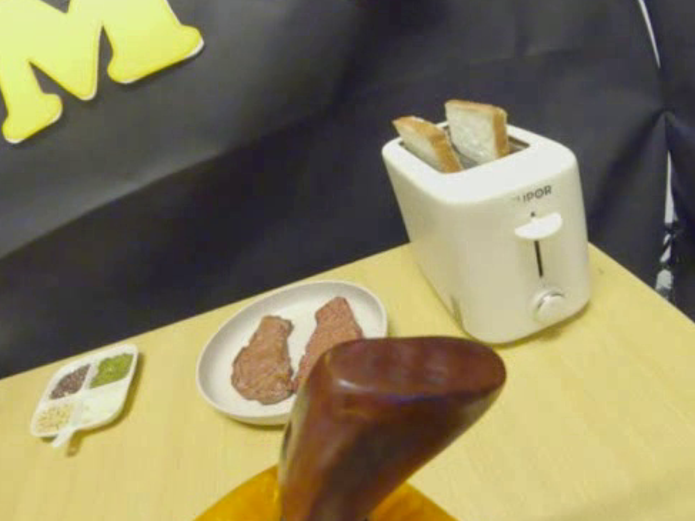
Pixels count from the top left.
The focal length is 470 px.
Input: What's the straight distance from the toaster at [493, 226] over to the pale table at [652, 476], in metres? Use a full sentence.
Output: Measured point to point, the toaster at [493, 226] and the pale table at [652, 476] are 0.225 metres apart.
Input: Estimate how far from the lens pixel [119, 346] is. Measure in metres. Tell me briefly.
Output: In camera coordinates, pixel [119, 346] has a depth of 0.574 metres.
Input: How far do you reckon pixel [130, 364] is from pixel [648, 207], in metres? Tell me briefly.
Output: Going straight from pixel [130, 364] to pixel [648, 207] covers 0.948 metres.
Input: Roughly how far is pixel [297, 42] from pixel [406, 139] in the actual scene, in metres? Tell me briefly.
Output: The 3D distance between pixel [297, 42] and pixel [406, 139] comes to 0.309 metres.
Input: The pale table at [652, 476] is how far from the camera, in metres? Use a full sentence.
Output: The camera sees the pale table at [652, 476] at a depth of 0.211 metres.
